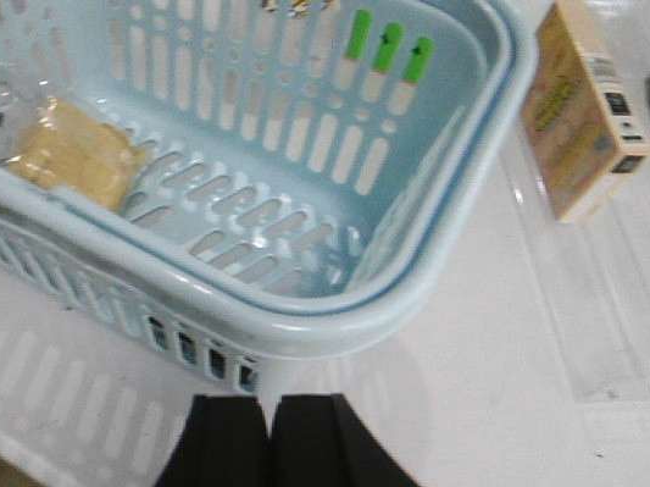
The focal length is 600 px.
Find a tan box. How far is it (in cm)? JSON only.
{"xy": [585, 104], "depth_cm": 42.6}
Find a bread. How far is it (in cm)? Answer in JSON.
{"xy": [72, 158], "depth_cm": 38.6}
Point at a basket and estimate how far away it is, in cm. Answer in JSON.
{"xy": [399, 291], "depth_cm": 21.3}
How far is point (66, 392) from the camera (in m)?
0.373
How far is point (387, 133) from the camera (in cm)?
38.0
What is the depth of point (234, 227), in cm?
43.5
